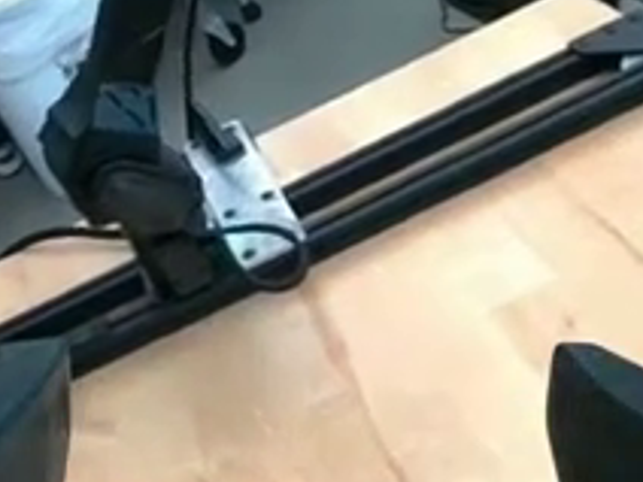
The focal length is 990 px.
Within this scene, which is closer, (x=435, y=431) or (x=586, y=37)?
(x=435, y=431)

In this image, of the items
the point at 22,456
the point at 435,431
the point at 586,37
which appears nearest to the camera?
the point at 22,456

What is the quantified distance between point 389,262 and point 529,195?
0.10 m

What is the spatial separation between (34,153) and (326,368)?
2.00 m

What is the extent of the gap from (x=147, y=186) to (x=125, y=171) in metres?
0.02

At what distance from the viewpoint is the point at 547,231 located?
629 mm

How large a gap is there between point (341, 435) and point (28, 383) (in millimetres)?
479

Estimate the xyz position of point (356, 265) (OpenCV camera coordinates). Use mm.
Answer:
(21, 16, 664)

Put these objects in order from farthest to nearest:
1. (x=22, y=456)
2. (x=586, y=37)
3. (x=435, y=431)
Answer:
(x=586, y=37)
(x=435, y=431)
(x=22, y=456)

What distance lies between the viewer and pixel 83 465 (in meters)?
0.60

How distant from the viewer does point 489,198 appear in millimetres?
673

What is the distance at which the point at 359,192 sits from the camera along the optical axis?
0.70 metres

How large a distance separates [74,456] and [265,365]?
13.3 cm

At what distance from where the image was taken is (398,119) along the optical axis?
0.76m

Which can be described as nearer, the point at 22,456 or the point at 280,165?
the point at 22,456

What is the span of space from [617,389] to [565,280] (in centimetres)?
51.0

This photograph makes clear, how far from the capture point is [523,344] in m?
0.57

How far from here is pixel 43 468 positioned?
9.2cm

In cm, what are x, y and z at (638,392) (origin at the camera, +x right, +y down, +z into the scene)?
(2.9, 1.4, 9.5)

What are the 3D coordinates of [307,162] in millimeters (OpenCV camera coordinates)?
(-12, -61, 754)

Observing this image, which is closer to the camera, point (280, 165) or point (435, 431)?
point (435, 431)

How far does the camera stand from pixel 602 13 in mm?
780

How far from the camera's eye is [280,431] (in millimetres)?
573
